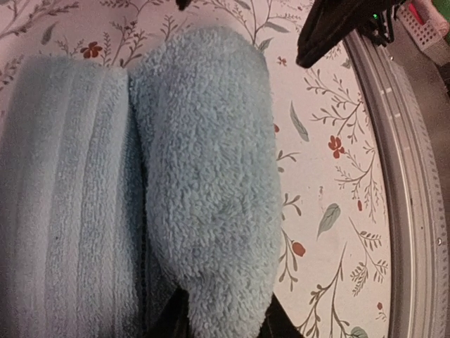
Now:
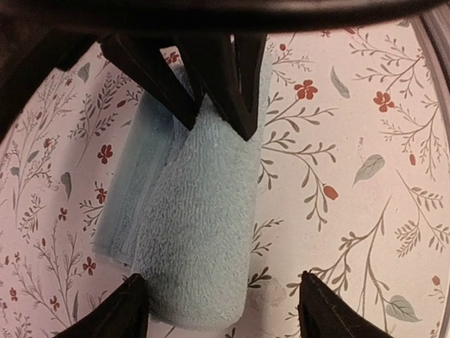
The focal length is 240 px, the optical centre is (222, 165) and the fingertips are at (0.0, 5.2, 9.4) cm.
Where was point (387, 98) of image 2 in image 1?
[339, 143]
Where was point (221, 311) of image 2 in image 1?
out of view
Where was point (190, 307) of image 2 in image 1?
out of view
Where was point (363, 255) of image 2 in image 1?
[328, 303]
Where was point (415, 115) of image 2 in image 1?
[359, 161]
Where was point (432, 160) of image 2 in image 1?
[372, 204]
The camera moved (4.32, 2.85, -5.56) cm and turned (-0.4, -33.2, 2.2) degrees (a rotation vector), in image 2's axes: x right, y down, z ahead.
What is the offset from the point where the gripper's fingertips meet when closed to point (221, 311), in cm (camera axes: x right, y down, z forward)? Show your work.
Match in image 1: out of view, so can't triangulate
Estimated depth ≈ 8.9 cm
Right of the camera ≈ -0.1 cm
Down from the camera ≈ 6.2 cm
Offset = (right, down, depth) − fingertips = (-0.1, 6.2, 8.9) − (0.0, 5.2, 9.4) = (-0.1, 1.0, -0.5) cm
If I closed now, would that point be between the fingertips? yes
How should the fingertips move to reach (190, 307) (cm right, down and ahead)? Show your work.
Match in image 1: out of view, so can't triangulate
Estimated depth ≈ 8.7 cm
Right of the camera ≈ -1.4 cm
Down from the camera ≈ 5.9 cm
Offset = (right, down, depth) − fingertips = (-1.4, 5.9, 8.7) − (0.0, 5.2, 9.4) = (-1.4, 0.7, -0.7) cm
If I closed now, would that point be between the fingertips? yes
